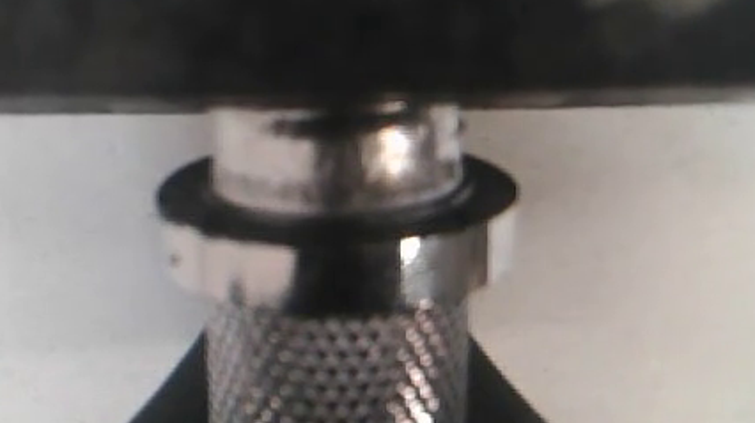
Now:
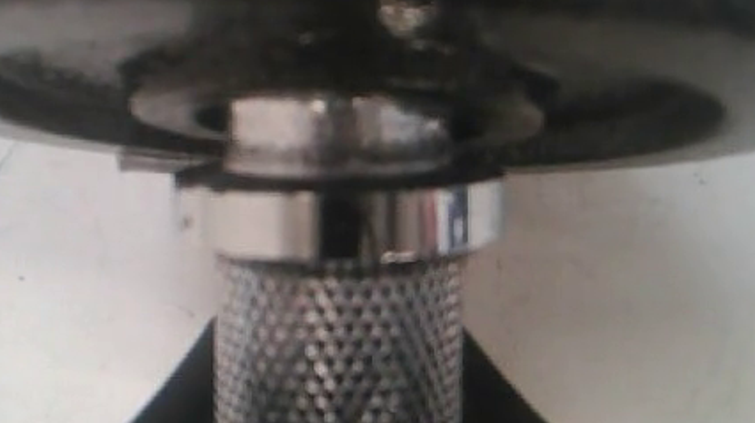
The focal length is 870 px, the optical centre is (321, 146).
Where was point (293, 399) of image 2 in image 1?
moved
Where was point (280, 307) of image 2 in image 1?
moved
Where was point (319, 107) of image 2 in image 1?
moved
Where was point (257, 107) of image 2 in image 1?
moved
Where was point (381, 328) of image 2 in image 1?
moved
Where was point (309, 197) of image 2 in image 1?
moved
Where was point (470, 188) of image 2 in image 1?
moved
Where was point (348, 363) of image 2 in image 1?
moved
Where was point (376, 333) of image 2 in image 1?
moved
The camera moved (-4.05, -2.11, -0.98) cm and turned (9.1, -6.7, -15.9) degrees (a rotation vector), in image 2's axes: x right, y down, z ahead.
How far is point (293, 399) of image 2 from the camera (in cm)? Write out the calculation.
Match in image 1: it moved, so can't triangulate
Estimated depth ≈ 7.9 cm
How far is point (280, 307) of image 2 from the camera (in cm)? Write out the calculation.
Match in image 1: it moved, so can't triangulate
Estimated depth ≈ 7.9 cm
